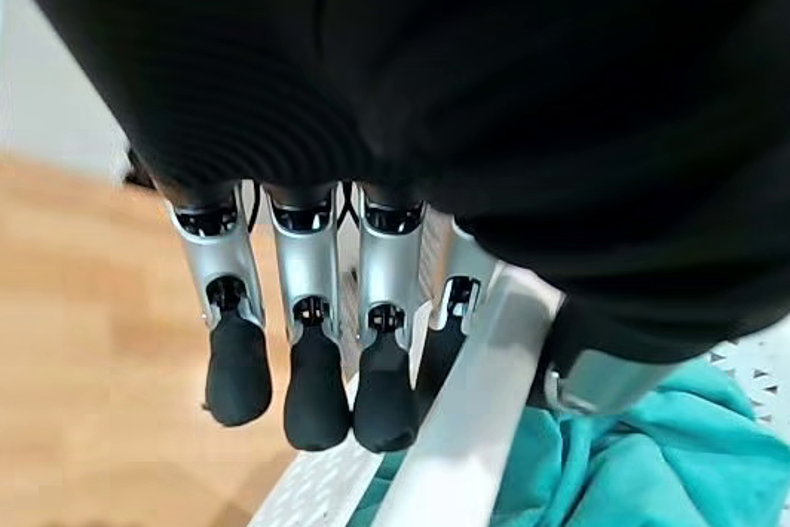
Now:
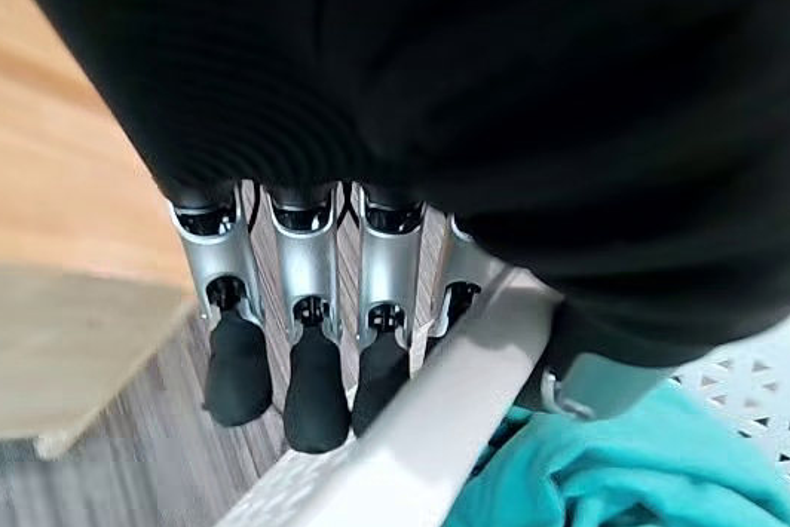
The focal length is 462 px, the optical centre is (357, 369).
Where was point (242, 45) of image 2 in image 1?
on the gripper
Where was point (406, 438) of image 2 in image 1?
moved
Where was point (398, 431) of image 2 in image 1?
moved
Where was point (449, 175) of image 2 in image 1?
on the gripper
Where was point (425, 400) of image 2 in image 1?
moved
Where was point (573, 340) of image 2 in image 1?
on the gripper
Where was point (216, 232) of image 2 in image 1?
on the gripper
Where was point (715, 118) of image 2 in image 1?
on the gripper
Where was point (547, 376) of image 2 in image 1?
on the gripper
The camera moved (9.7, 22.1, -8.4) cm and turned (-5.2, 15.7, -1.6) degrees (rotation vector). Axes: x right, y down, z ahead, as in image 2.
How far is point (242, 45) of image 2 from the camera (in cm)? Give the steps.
Match in image 1: it moves with the camera, so can't triangulate
Depth ≈ 5.3 cm
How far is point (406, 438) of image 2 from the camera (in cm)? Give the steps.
Match in image 1: it moved, so can't triangulate
Depth ≈ 7.5 cm
